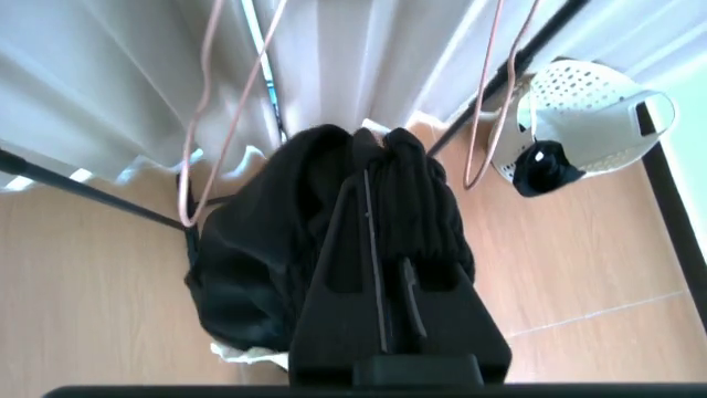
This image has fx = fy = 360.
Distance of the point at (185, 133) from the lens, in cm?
108.2 centimetres
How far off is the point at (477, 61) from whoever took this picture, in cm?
99.8 centimetres
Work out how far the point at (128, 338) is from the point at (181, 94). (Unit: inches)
32.7 inches
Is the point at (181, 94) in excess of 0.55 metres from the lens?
Yes
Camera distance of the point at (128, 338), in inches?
45.3 inches
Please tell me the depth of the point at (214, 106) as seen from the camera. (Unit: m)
0.940 metres
